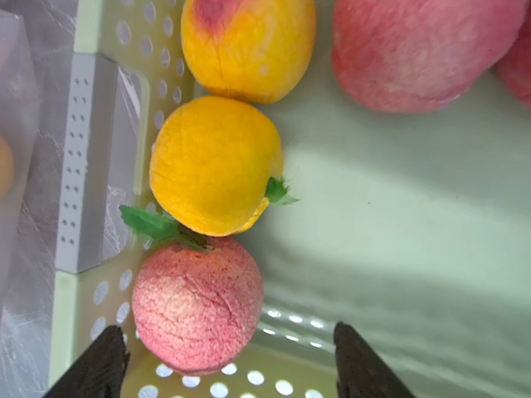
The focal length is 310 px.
(1) Figure out the distance from the fingertips to the basket at column 475, row 233. In centimeters, please.
Solution: The basket at column 475, row 233 is 12.9 cm away.
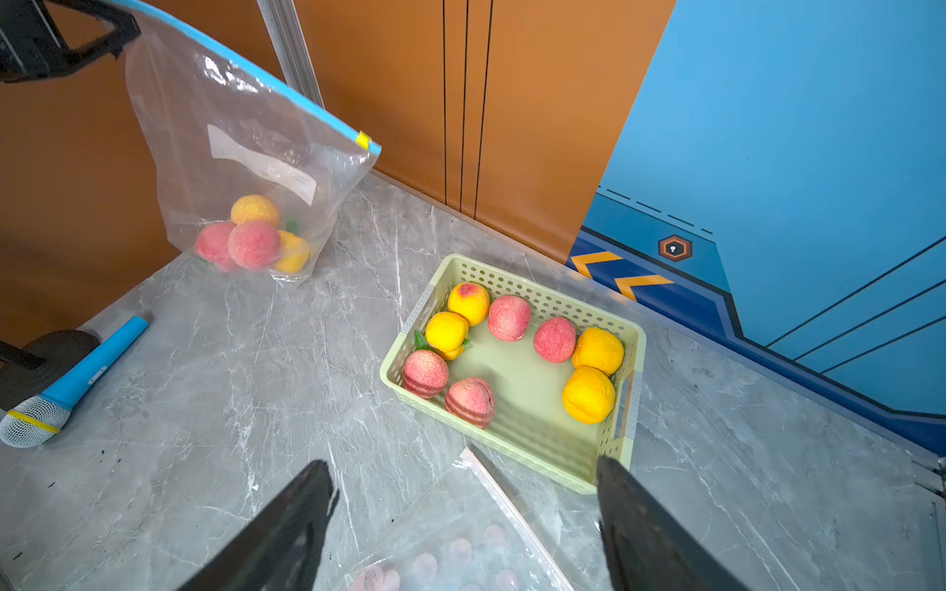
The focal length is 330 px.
(2) Figure out the distance from the fingertips to the pale green basket at column 533, row 432. In centimeters, please.
Solution: The pale green basket at column 533, row 432 is 38.3 cm away.
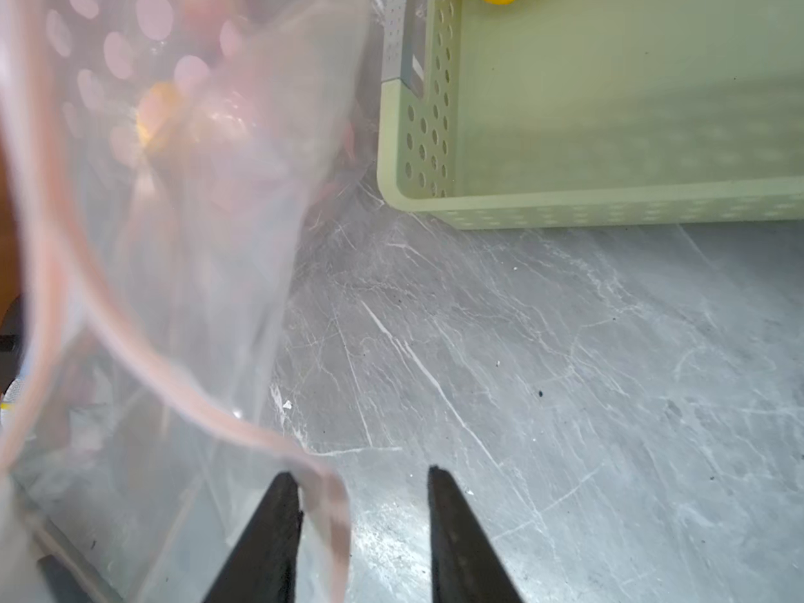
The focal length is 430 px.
(3) Figure out the distance from the fingertips to the pale green basket at column 764, row 75. In centimeters, please.
Solution: The pale green basket at column 764, row 75 is 26.2 cm away.
